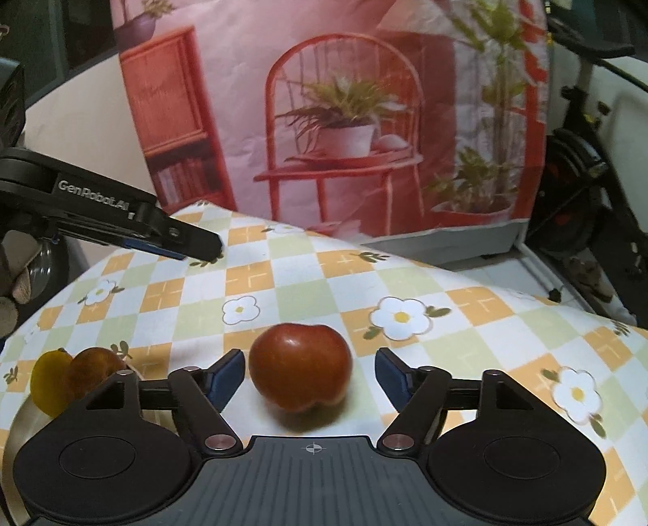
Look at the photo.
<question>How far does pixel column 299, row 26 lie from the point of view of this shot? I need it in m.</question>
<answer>0.508 metres, roughly.</answer>
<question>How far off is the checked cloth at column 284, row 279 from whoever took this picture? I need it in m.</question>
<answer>Somewhere near 0.328 metres.</answer>
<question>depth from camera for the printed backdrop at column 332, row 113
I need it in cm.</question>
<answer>That's 65.7 centimetres.</answer>
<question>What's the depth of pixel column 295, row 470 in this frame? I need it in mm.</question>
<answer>Estimated at 49 millimetres.</answer>
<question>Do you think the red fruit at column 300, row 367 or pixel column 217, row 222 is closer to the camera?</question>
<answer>The red fruit at column 300, row 367, it seems.</answer>
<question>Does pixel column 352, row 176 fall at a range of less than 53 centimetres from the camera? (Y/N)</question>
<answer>N</answer>
